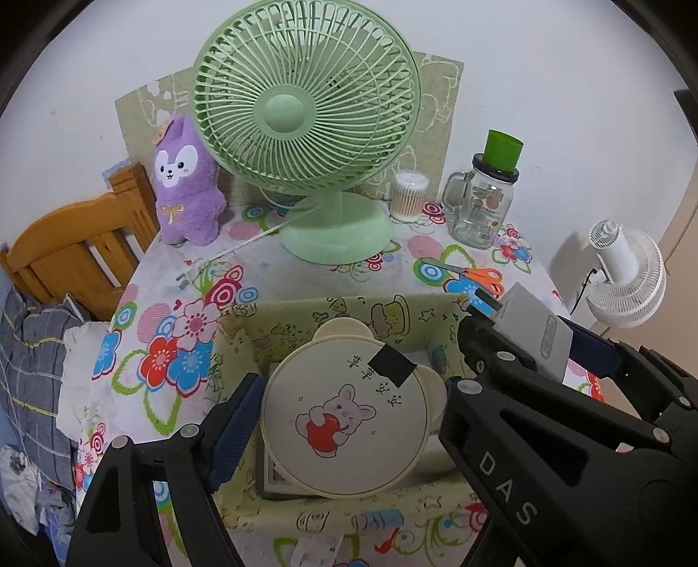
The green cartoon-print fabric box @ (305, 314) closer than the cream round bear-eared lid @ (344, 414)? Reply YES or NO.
NO
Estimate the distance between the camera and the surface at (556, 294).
Roughly 13.6 inches
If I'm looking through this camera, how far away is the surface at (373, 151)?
Roughly 8.4 inches
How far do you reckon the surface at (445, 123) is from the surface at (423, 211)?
Roughly 6.7 inches
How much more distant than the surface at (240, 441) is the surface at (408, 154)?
Roughly 12.9 inches
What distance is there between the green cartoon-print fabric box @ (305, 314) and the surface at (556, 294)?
Roughly 15.7 inches
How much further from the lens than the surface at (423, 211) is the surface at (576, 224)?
Roughly 2.7 inches
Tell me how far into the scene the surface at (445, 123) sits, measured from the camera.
Roughly 14.1 inches
